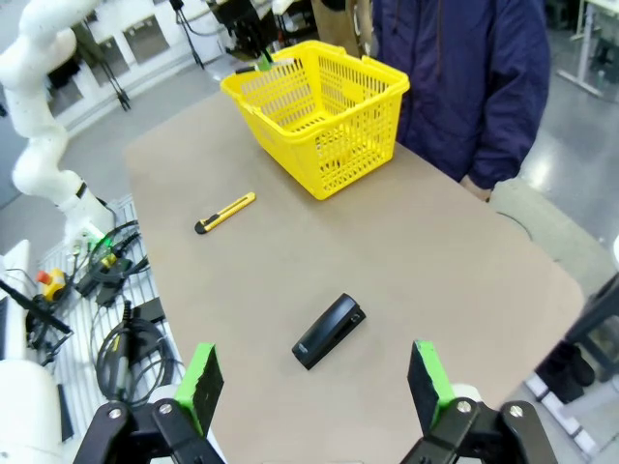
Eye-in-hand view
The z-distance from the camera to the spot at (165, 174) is 87.3 cm.
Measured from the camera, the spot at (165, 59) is 361.2 cm away.
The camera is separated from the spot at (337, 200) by 67.6 cm.
